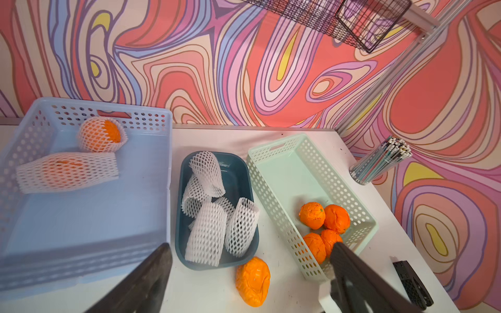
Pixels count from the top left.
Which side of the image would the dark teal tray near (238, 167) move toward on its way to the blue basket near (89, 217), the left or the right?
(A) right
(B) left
(B) left

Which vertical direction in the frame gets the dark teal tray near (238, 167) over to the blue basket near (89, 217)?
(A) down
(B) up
(A) down

